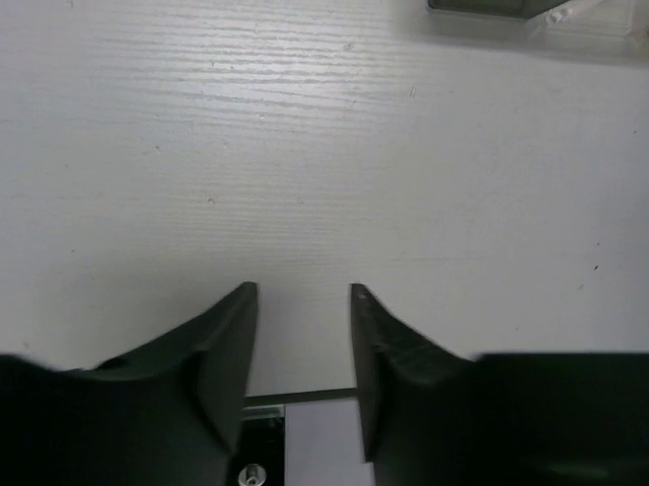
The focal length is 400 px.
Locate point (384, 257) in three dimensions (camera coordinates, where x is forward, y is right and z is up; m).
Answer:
(0.269, 0.046, -0.007)

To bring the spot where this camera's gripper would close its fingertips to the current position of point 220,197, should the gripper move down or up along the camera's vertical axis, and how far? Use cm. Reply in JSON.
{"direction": "up", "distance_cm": 4.6}

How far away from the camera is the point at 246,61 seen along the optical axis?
229 mm

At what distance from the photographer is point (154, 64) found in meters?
0.220

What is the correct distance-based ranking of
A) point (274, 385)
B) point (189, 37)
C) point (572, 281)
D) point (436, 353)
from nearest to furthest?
point (436, 353) → point (189, 37) → point (274, 385) → point (572, 281)

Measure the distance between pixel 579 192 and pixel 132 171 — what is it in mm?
304

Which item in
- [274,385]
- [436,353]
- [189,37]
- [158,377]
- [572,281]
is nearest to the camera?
[158,377]

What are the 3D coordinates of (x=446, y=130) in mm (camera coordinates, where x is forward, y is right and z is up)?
(259, 85, 76)

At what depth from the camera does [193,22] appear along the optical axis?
220mm

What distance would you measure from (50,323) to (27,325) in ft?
0.040

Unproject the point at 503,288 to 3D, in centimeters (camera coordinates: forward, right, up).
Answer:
(29.1, 13.7, -3.0)

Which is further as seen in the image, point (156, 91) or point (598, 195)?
point (598, 195)

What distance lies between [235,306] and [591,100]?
29.3cm

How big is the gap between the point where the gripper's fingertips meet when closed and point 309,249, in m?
0.110

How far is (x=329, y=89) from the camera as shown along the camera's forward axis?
240 millimetres

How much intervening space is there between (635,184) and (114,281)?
371 mm

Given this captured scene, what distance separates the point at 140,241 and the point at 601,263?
1.089ft

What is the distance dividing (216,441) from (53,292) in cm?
19.9

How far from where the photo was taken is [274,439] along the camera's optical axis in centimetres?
27.6

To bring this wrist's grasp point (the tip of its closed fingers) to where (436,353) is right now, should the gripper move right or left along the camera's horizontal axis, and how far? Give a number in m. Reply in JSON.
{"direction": "right", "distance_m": 0.030}

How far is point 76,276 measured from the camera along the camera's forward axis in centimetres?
23.5

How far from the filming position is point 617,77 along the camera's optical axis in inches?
10.78

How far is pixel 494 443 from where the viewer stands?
0.034 meters

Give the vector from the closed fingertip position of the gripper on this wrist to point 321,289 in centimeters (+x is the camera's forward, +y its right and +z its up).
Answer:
(11.6, 0.9, -1.1)

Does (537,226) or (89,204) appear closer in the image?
(89,204)

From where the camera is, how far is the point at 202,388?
0.077m

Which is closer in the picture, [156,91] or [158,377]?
[158,377]
